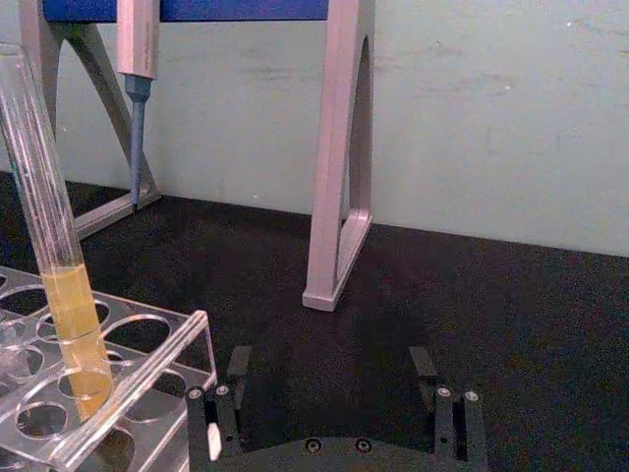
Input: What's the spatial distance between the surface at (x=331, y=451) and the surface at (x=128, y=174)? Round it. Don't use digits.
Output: fifty-three centimetres
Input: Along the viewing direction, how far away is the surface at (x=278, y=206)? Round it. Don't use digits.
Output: forty-eight centimetres
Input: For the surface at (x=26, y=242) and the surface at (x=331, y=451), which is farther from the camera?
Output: the surface at (x=26, y=242)
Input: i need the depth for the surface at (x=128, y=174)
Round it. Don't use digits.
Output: fifty-four centimetres
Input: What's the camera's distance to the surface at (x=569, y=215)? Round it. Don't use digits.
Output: thirty-eight centimetres
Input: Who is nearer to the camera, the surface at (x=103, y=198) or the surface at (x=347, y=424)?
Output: the surface at (x=347, y=424)
